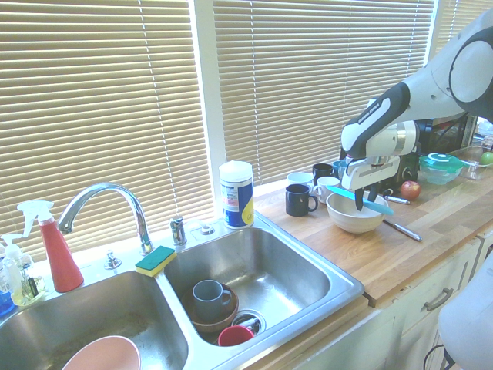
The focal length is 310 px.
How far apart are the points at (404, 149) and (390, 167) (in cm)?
19.3
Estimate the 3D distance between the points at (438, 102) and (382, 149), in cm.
21.5
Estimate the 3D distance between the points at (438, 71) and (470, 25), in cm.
7.1
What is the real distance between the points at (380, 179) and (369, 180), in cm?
6.2
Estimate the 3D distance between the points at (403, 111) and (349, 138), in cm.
16.7
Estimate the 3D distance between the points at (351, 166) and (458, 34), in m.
0.431
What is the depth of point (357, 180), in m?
0.869
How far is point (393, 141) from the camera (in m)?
0.716
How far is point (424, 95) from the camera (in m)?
0.531
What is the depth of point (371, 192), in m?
0.958
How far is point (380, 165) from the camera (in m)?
0.866
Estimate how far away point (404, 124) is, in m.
0.719
